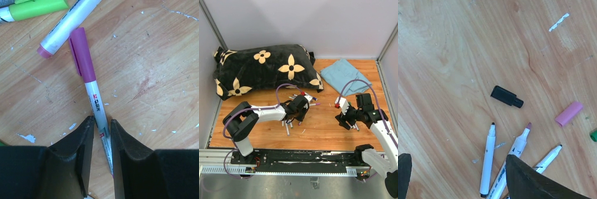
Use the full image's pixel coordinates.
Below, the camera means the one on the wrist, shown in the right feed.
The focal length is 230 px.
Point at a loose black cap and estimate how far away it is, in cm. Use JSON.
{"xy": [507, 96], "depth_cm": 23.5}
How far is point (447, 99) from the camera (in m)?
0.242
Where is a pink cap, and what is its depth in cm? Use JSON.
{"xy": [568, 113], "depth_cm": 24.5}
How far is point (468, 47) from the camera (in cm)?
23.4
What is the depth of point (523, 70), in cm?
24.2
